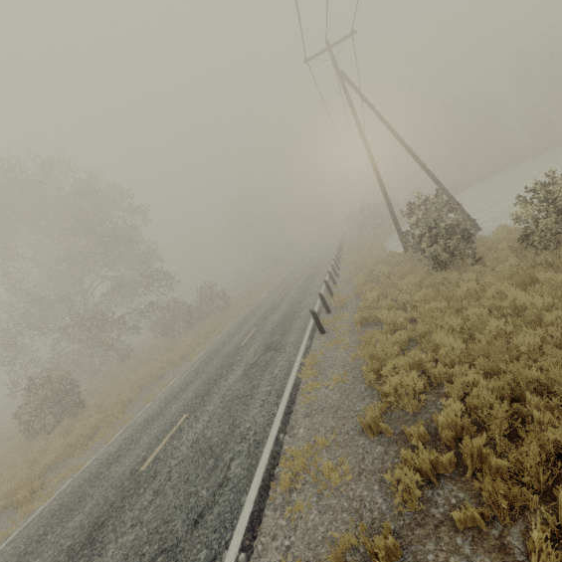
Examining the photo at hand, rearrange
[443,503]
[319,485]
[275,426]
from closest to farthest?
[443,503], [319,485], [275,426]

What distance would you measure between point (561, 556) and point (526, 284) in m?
6.38

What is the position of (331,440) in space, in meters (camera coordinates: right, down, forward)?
(0.97, 3.00, 6.13)

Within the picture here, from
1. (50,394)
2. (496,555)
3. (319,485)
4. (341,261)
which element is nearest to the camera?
(496,555)

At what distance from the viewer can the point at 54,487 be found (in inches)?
417

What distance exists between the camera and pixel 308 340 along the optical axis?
38.6 feet

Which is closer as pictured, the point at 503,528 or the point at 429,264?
the point at 503,528

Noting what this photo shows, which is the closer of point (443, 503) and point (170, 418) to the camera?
point (443, 503)

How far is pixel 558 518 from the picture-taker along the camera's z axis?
133 inches

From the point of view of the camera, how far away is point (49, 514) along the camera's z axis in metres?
8.46

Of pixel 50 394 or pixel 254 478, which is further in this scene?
pixel 50 394

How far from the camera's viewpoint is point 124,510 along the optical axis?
679 centimetres

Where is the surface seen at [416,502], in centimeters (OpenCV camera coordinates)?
(168, 273, 399)

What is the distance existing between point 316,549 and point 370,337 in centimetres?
559

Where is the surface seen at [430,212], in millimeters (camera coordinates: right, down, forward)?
(6592, -3028, 13630)

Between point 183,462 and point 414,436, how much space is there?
5275 mm

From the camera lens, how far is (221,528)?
5171 mm

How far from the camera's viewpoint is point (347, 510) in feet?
15.0

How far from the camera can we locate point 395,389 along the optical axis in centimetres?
620

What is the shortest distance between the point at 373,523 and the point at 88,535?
5786 mm
